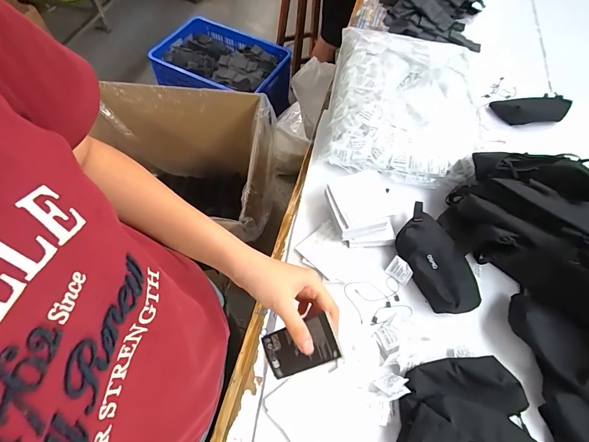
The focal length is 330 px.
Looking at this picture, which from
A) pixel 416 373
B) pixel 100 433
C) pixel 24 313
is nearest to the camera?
pixel 24 313

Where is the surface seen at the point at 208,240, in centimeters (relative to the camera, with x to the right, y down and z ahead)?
(-9.0, 2.1, 34.7)

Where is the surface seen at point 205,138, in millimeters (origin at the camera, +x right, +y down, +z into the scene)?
(-317, -294, 1172)

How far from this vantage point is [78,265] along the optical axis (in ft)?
0.571

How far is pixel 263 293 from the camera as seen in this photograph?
335 mm

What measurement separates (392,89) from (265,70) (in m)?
1.081

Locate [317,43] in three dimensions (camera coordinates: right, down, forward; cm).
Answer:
(14.5, -110.6, 205.2)

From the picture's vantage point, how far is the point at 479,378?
1.644ft

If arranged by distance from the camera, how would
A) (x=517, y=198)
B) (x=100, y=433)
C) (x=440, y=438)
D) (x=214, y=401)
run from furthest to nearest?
(x=517, y=198) → (x=440, y=438) → (x=214, y=401) → (x=100, y=433)

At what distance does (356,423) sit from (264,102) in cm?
94.1

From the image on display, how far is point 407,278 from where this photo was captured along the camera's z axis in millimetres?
602

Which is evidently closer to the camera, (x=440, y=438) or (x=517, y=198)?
(x=440, y=438)

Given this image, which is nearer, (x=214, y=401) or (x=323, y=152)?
(x=214, y=401)

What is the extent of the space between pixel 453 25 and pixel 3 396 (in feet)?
4.483

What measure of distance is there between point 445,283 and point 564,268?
0.648ft

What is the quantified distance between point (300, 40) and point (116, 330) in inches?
90.28

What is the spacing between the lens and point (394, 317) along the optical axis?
57.3cm

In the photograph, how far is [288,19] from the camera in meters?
2.080

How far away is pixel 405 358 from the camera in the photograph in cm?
51.6

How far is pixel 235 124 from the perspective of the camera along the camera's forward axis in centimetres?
112.9

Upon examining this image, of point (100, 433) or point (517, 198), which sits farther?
point (517, 198)

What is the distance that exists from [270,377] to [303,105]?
3.930 feet

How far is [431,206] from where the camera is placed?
722 mm
